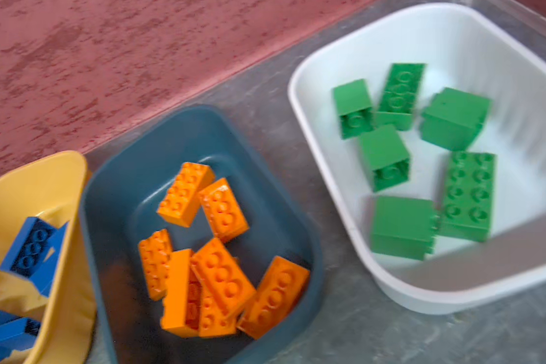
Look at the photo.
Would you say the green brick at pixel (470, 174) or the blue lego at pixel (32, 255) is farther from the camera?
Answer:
The blue lego
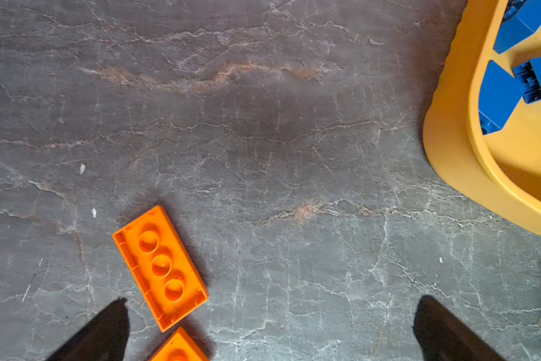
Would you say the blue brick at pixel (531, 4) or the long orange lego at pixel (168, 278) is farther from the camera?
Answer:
The blue brick
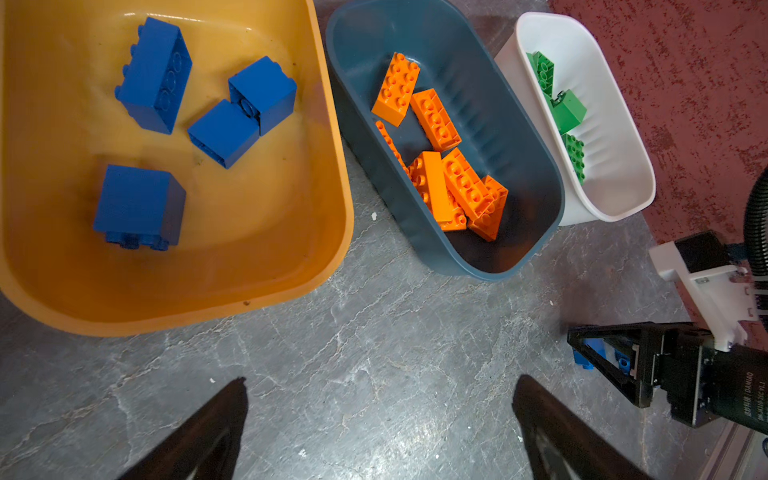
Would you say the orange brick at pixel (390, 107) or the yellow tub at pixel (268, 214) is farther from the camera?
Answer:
The orange brick
